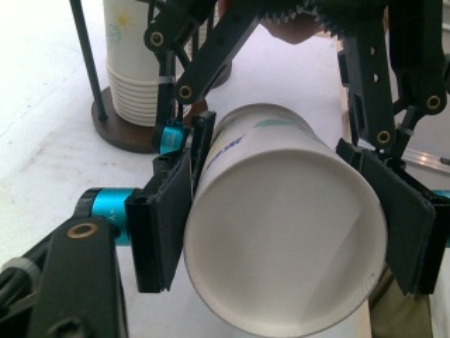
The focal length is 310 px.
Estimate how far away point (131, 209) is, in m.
0.072
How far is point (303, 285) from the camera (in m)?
0.081
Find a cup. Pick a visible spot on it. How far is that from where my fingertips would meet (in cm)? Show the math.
Where the fingertips would meet: pixel (273, 189), depth ≈ 11.4 cm
Cup: pixel (286, 240), depth ≈ 7.8 cm
Forward = object depth - fingertip depth = 7.8 - 11.4 = -3.6 cm
Right of the fingertips ≈ 0.0 cm
Down from the fingertips ≈ 1.1 cm
Straight-line distance = √(forward² + right² + down²) = √((-3.6)² + 0.0² + 1.1²) = 3.8 cm
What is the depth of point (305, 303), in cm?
8.2
